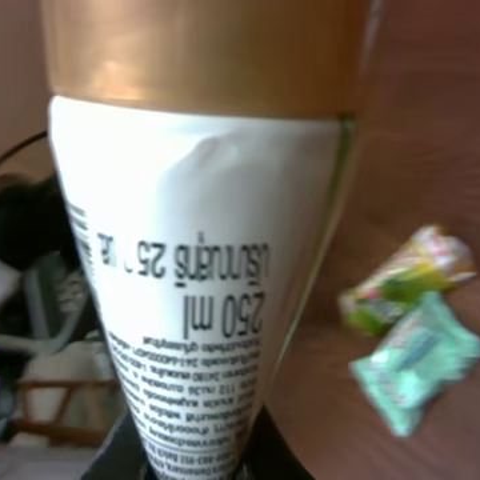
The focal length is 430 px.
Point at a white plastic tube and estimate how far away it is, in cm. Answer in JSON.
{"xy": [200, 191], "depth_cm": 4.8}
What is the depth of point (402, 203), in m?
0.530
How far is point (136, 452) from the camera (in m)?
0.061
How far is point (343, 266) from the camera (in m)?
0.570
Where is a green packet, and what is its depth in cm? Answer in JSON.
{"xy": [428, 352], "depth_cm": 41.9}
